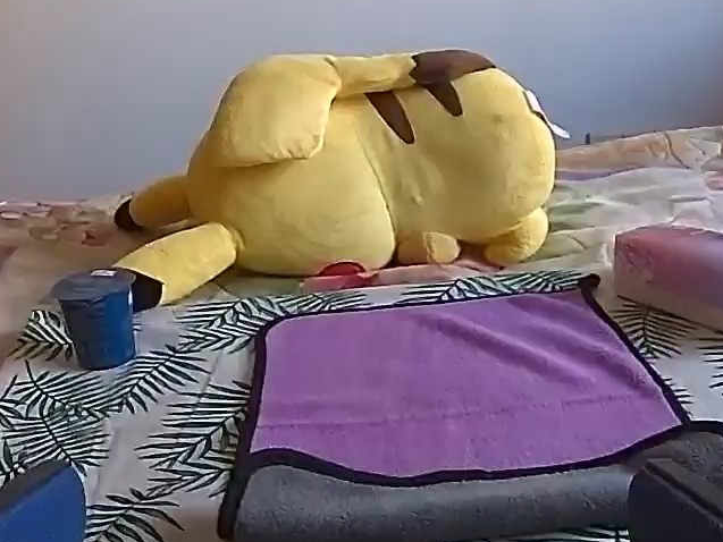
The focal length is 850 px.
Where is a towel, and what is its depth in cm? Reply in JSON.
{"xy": [455, 381], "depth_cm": 59.8}
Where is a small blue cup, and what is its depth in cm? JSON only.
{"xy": [98, 319], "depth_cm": 64.4}
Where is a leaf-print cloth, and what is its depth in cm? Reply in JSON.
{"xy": [150, 426], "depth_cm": 57.1}
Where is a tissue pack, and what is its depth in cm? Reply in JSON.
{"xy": [712, 279], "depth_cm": 63.8}
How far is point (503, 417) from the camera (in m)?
0.546
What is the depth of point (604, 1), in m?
1.802
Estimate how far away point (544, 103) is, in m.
1.887
